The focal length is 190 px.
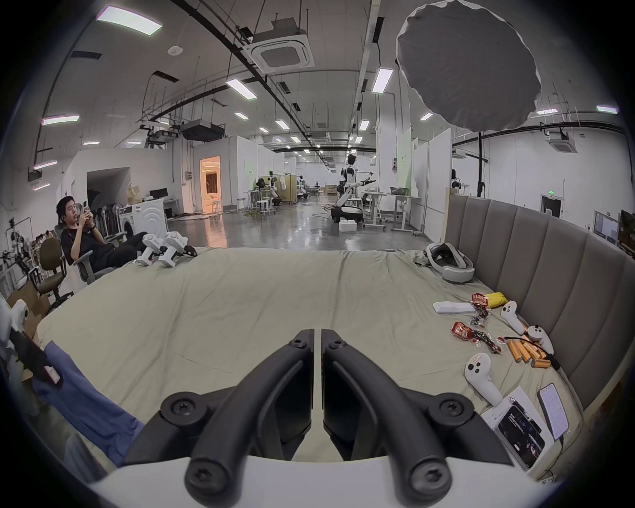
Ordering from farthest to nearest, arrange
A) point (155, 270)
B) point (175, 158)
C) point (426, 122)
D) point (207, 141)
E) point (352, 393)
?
1. point (207, 141)
2. point (175, 158)
3. point (426, 122)
4. point (155, 270)
5. point (352, 393)

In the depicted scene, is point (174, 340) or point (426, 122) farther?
point (426, 122)

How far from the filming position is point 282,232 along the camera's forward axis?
143.66 inches

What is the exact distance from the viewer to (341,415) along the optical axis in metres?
0.07

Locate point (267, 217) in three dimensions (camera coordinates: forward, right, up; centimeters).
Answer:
(523.3, -142.7, 107.7)

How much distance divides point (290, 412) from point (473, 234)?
3.134ft

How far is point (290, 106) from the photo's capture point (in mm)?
5776

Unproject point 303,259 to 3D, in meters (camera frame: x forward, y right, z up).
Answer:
(0.908, -0.066, -0.022)

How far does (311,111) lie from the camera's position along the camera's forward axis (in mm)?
6215

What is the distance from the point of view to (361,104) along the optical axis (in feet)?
17.20

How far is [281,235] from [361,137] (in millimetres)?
5569

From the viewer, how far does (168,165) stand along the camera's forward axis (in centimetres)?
531.8

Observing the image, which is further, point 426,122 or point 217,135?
point 217,135

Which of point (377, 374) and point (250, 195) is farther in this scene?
point (250, 195)

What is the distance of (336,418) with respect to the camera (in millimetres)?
72

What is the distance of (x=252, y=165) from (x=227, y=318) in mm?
7754

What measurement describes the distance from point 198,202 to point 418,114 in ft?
29.48

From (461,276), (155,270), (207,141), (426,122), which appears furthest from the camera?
(207,141)

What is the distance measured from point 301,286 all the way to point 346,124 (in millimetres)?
8108

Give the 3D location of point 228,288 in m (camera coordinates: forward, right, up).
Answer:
(0.628, -0.321, -0.124)

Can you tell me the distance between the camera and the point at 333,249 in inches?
103.83

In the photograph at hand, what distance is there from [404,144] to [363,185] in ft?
4.38

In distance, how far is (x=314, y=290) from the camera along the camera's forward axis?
639 millimetres
